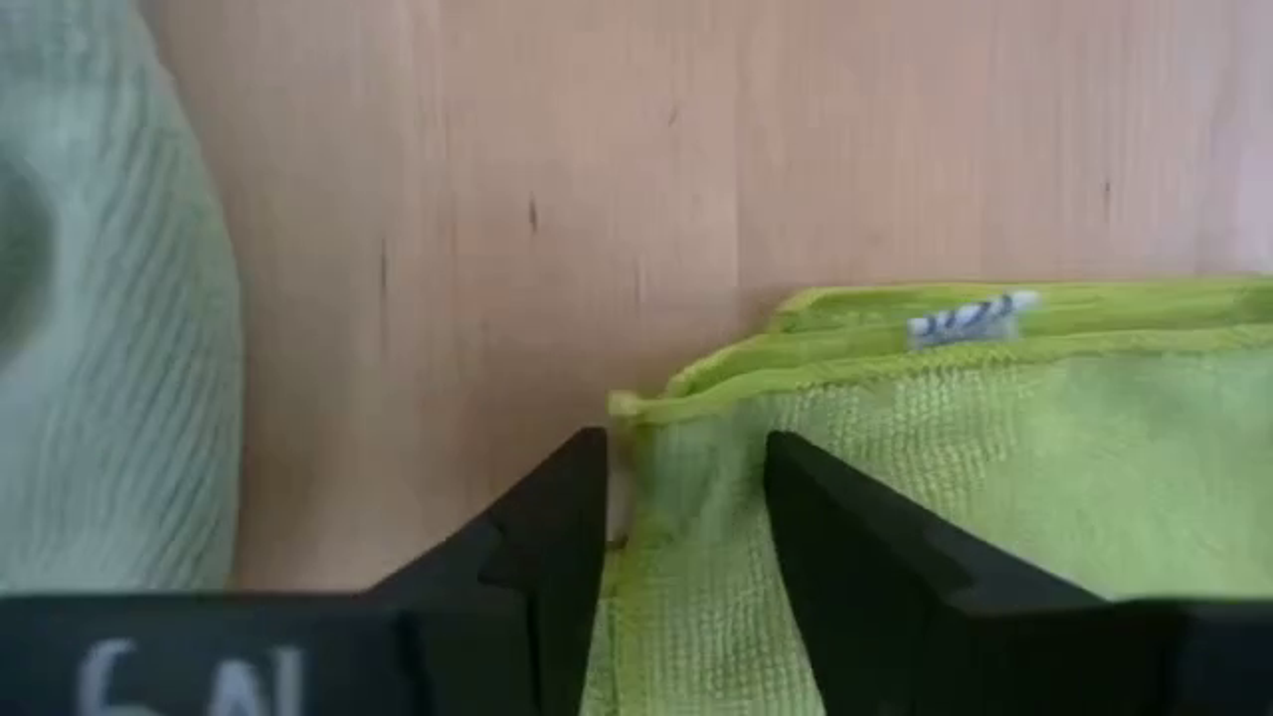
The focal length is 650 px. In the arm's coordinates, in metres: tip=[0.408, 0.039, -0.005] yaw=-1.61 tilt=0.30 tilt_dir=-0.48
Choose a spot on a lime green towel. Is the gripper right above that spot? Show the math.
Lime green towel: at (1077, 436)
Where the gripper would land: (695, 471)
Gap right in the image ≈ 0.070 m
Gap up in the image ≈ 0.006 m
Image right, in the arm's axes = (cos(yaw), sin(yaw)) = (cos(-1.61), sin(-1.61)) = (-0.039, -0.999)
Image up, in the arm's axes = (-sin(yaw), cos(yaw)) = (0.999, -0.039)
Move = gap right × image right + gap up × image up = 0.070 × (-0.039, -0.999) + 0.006 × (0.999, -0.039) = (0.003, -0.070) m
Goal = tip + move = (0.408, 0.039) + (0.003, -0.070) = (0.411, -0.031) m
Length of the move = √(0.003² + (-0.070)²) = 0.070 m
Lined up (within 0.02 m)? 0.070 ≥ 0.02, so no
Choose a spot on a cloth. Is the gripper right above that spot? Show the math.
Cloth: at (122, 345)
Where the gripper would land: (695, 471)
Gap right in the image ≈ -0.078 m
Gap up in the image ≈ 0.023 m
Image right, in the arm's axes = (cos(yaw), sin(yaw)) = (cos(-1.61), sin(-1.61)) = (-0.039, -0.999)
Image up, in the arm's axes = (-sin(yaw), cos(yaw)) = (0.999, -0.039)
Move = gap right × image right + gap up × image up = -0.078 × (-0.039, -0.999) + 0.023 × (0.999, -0.039) = (0.026, 0.077) m
Goal = tip + move = (0.408, 0.039) + (0.026, 0.077) = (0.434, 0.116) m
Length of the move = √(0.026² + 0.077²) = 0.081 m
Lined up (within 0.02 m)? 0.081 ≥ 0.02, so no
